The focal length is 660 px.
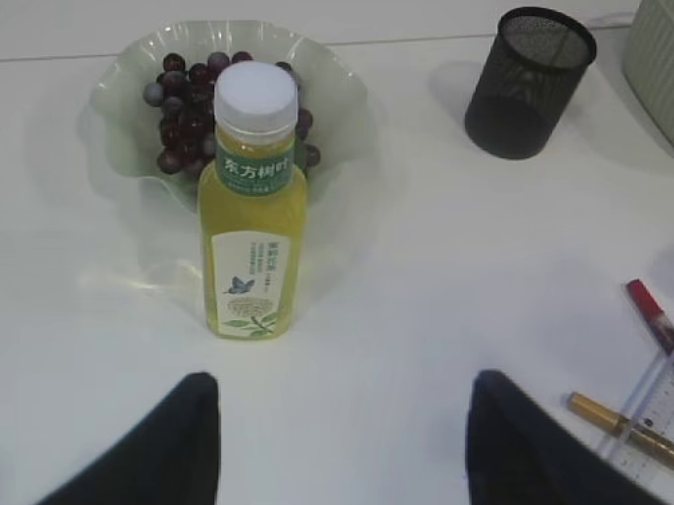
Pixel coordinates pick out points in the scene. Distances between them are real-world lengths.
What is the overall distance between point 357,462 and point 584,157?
14.46 inches

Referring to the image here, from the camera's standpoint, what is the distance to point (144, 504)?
78 mm

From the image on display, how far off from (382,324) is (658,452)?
20.0 centimetres

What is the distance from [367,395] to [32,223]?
28.0 centimetres

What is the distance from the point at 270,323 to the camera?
443mm

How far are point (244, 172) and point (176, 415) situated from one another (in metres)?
0.244

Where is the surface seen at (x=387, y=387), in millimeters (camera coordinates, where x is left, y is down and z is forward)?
(-35, 93, 454)

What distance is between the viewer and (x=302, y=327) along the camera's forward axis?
18.61 inches

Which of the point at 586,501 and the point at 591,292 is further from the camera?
the point at 591,292

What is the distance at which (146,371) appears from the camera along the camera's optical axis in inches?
17.26

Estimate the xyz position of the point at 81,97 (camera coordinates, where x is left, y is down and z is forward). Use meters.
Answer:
(0.224, -0.136, 0.578)

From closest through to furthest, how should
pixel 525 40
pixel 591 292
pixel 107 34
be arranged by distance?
pixel 591 292 < pixel 525 40 < pixel 107 34

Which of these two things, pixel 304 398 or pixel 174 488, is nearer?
pixel 174 488

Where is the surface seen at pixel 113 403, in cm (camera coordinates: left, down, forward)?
(14.3, 9.7, 42.3)

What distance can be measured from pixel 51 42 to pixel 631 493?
65.3cm

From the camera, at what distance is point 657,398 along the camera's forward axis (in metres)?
0.473

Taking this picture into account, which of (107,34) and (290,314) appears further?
(107,34)

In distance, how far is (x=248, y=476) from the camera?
0.408m

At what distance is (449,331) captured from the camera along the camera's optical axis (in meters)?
0.486

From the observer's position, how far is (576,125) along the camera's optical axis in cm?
64.2

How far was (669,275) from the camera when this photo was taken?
21.46 inches

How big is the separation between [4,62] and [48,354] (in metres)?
0.303

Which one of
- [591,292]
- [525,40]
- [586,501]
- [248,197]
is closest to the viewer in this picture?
[586,501]
